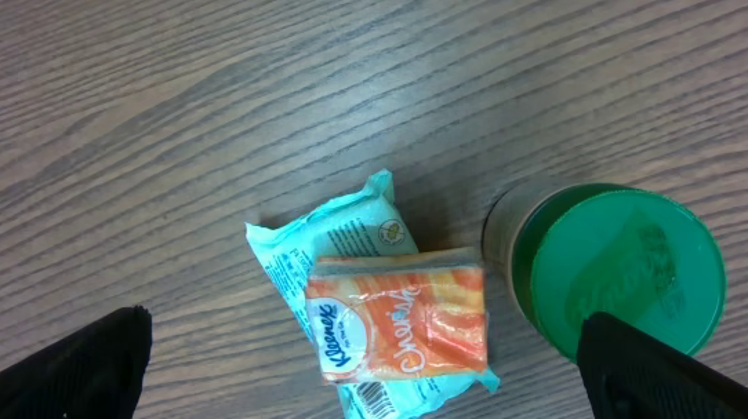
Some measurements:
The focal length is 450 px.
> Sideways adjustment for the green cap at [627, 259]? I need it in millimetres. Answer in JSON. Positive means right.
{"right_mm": 87}
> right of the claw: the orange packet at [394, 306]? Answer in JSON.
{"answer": true}
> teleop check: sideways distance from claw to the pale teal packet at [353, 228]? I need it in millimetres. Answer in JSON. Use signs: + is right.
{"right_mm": -7}
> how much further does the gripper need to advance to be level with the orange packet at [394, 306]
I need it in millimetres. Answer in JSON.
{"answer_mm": 66}
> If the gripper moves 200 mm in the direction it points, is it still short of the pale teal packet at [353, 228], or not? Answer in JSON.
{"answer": false}
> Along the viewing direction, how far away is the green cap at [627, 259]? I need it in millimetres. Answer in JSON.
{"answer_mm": 149}
